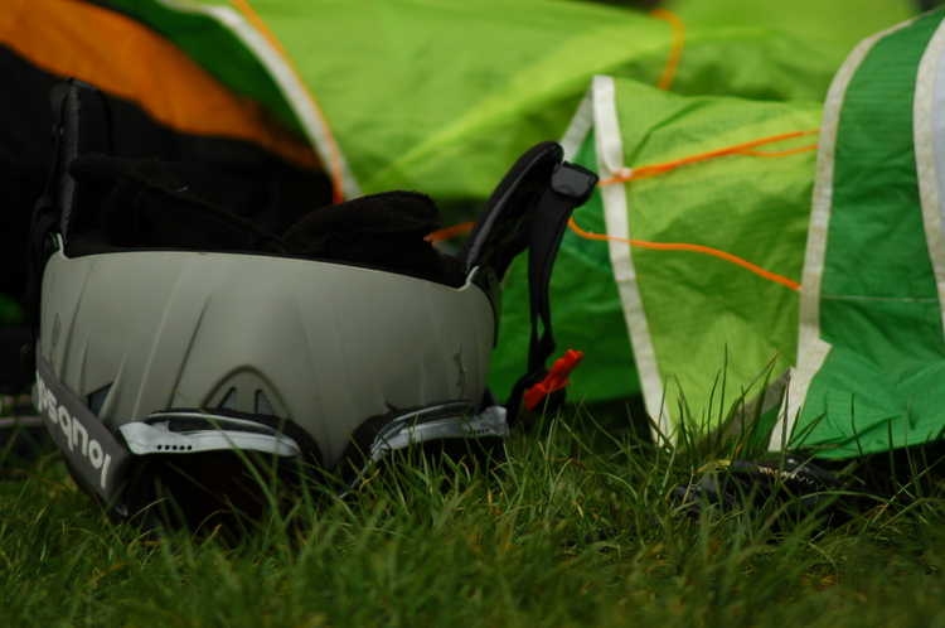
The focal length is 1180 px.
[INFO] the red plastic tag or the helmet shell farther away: The red plastic tag
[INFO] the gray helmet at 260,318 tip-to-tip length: 10.6 inches
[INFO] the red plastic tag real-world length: 1.8 inches
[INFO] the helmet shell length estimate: 9.1 inches
